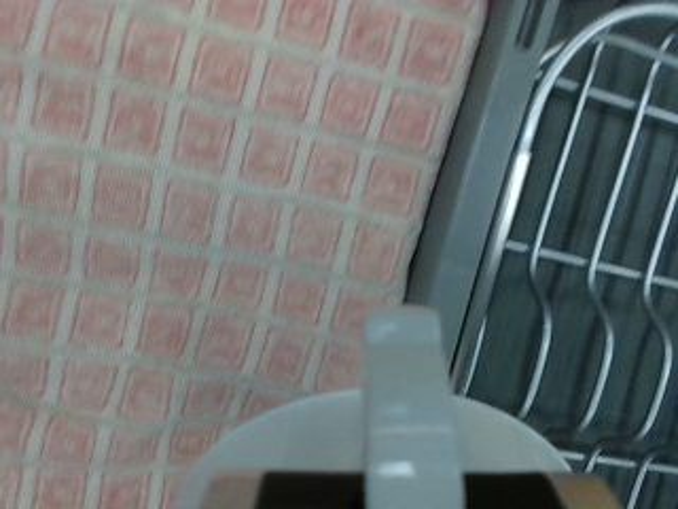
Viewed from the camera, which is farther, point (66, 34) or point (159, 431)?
point (159, 431)

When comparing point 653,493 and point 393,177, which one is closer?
point 393,177

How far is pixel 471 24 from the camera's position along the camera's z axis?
0.217 metres

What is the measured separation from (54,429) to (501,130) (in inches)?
7.27

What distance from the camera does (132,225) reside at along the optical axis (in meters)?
0.220

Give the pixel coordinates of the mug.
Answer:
[378, 435]

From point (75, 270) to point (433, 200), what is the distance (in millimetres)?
126

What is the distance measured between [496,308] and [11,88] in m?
0.229

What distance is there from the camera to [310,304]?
23.4 centimetres

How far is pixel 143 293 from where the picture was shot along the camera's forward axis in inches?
8.94

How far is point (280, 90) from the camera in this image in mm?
219

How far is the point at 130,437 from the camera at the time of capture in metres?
0.234

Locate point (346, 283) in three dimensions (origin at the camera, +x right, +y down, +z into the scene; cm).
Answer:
(-0.1, 1.0, 23.2)

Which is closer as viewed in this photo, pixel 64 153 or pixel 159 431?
pixel 64 153

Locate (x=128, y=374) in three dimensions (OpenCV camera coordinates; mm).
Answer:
(-78, 43, 231)

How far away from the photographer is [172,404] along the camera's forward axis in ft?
0.765

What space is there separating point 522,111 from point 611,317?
16.6 centimetres

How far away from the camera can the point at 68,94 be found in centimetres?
20.8
